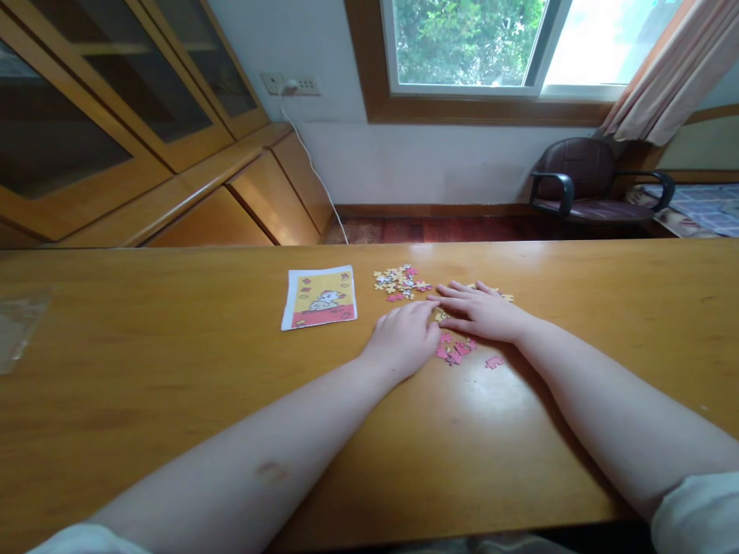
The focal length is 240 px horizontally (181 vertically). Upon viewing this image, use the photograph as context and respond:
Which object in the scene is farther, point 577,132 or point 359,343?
point 577,132

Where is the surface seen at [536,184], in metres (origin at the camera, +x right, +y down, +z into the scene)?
(0.970, -0.739, 1.226)

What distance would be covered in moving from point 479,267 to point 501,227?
55.96 inches

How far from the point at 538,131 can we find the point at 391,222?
113.8cm

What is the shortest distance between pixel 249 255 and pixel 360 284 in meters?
0.26

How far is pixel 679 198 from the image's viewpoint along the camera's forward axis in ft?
3.07

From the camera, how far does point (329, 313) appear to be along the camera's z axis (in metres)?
0.41

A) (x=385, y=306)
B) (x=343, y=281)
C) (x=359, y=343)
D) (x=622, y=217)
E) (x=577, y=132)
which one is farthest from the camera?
(x=577, y=132)

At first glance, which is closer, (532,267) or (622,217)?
(532,267)

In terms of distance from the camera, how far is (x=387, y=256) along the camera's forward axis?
49.5 centimetres

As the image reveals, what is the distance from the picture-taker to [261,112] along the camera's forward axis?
56.35 inches

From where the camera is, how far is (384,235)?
1680mm

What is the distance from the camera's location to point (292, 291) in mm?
454

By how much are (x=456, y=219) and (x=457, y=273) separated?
4.863 feet

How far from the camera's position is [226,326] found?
41.2 centimetres

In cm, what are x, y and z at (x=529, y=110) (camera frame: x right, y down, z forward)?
(81.9, -117.3, 109.1)

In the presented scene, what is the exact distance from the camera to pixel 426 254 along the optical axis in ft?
1.58

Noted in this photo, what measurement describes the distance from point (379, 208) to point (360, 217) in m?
0.17

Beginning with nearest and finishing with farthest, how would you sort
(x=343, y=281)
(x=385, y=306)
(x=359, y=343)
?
(x=359, y=343) → (x=385, y=306) → (x=343, y=281)

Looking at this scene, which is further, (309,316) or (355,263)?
(355,263)

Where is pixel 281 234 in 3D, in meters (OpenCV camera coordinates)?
(-0.369, -0.249, 1.199)

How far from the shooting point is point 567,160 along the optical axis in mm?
1140

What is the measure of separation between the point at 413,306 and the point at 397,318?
0.03m
